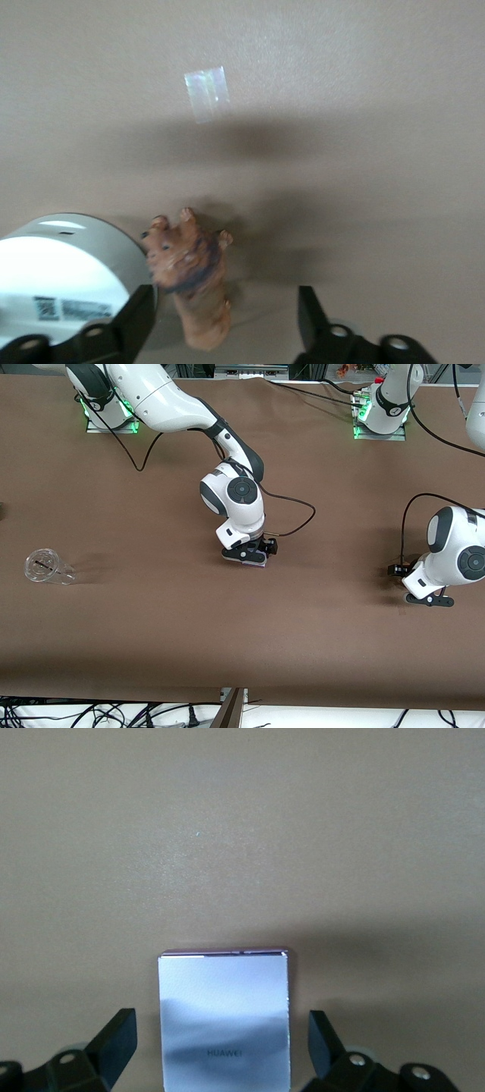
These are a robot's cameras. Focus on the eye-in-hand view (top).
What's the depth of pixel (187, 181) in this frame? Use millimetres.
197 millimetres
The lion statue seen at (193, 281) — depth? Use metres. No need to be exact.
0.14 metres
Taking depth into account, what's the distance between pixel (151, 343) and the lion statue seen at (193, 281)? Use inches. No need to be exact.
5 inches
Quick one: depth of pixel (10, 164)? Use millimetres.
198 millimetres
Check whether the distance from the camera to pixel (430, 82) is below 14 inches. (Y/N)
Y
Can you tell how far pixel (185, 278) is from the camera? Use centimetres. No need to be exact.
14 centimetres
